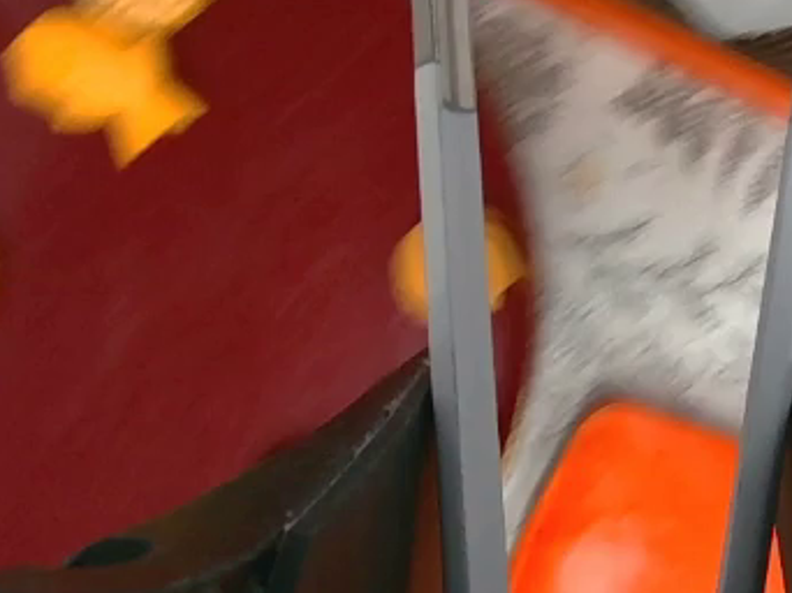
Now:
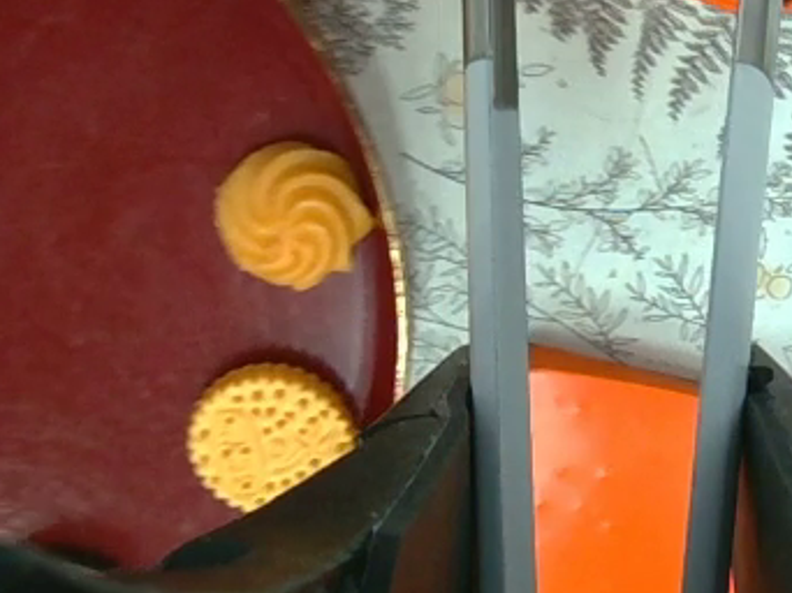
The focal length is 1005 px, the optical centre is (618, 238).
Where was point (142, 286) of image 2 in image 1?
[329, 300]
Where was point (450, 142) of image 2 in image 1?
[574, 213]
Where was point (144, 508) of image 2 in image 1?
hidden
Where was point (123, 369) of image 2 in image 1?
[301, 366]
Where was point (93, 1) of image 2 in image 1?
[339, 82]
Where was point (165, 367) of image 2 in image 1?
[333, 369]
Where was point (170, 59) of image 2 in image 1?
[384, 129]
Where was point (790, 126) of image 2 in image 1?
out of view
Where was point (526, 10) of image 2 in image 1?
[648, 120]
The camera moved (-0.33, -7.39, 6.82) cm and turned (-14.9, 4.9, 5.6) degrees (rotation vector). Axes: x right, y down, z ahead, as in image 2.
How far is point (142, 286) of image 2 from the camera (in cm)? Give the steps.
Same point in image 1: (329, 300)
Lens distortion: small
Corrected for the turn = (329, 300) rotated by (14.9, -4.9, -5.6) degrees = (223, 68)
Shift in y = 68 - 286 = -218 px
Pixels from centre = 68 - 238 = -170 px
Depth = (focal length * move down - pixels from centre * move ahead) / shift = (1005 * (-7.39) - (-170) * 6.82) / (-218) = (-7426.95 - (-1159.4)) / (-218) = -6267.55 / (-218) = 28.8 cm
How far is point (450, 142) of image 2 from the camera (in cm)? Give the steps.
Same point in image 1: (574, 213)
Lens distortion: small
Corrected for the turn = (574, 213) rotated by (14.9, -4.9, -5.6) degrees = (468, -48)
Shift in y = -48 - 142 = -190 px
Pixels from centre = -48 - 238 = -286 px
Depth = (focal length * move down - pixels from centre * move ahead) / shift = (1005 * (-7.39) - (-286) * 6.82) / (-190) = (-7426.95 - (-1950.52)) / (-190) = -5476.43 / (-190) = 28.8 cm
